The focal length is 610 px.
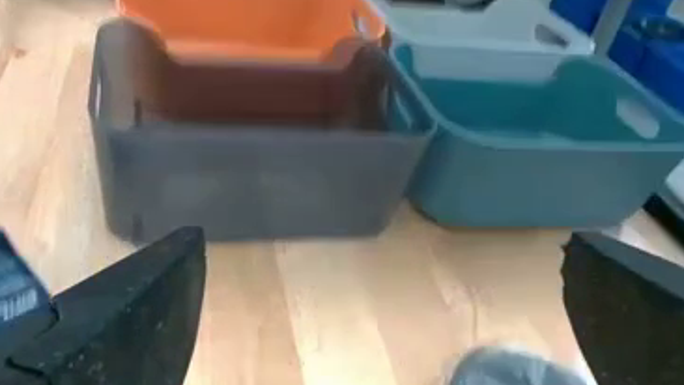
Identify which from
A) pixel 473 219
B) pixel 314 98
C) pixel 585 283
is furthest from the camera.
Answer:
pixel 314 98

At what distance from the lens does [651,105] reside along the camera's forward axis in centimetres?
45.9

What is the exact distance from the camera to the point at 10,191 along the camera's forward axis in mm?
354

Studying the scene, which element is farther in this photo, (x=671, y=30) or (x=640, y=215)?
(x=671, y=30)

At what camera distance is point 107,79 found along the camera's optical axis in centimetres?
37.4

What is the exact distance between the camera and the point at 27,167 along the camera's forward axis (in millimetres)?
375

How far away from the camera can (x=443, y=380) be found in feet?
1.032

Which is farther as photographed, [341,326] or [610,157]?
[610,157]

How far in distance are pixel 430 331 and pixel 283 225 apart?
0.338 feet

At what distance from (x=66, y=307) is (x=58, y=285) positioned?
26.5 centimetres

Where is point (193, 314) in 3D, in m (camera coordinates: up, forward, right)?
(-0.020, 0.100, -0.024)

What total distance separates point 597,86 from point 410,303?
10.79 inches

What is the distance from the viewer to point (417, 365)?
0.318 m

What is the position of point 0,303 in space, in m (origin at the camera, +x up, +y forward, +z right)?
(-0.050, 0.269, -0.153)

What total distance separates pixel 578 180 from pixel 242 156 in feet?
0.726

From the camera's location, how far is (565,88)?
516 millimetres

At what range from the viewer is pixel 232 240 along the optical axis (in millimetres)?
357

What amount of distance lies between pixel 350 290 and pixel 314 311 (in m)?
0.028

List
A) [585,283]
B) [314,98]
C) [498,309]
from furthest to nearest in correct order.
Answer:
[314,98], [498,309], [585,283]

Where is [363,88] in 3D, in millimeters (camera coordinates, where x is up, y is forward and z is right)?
(77, 446, 16)

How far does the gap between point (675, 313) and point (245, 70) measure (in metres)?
0.382

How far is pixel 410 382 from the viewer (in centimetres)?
31.0

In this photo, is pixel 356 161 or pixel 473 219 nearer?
pixel 356 161
